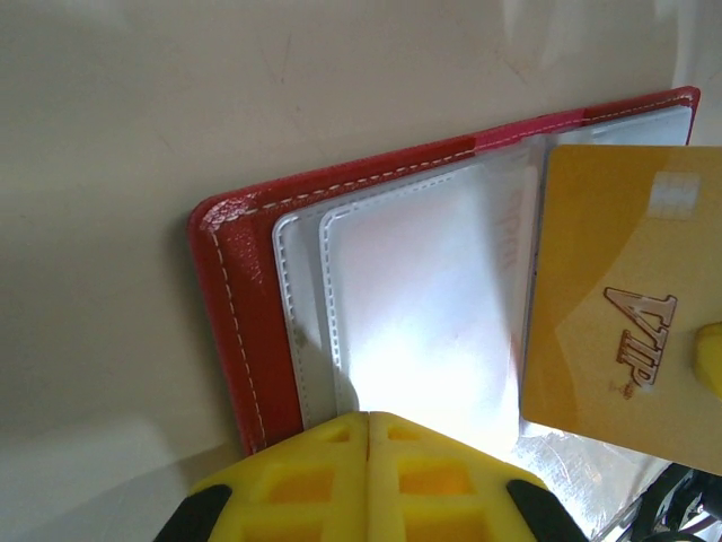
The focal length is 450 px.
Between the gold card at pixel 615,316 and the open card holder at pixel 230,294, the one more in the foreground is the open card holder.
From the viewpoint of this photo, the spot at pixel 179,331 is 7.0 centimetres away.
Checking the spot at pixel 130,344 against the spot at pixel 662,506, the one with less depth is the spot at pixel 130,344.
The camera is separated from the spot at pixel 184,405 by 7.5 centimetres.
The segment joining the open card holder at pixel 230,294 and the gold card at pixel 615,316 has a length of 9.5 centimetres.
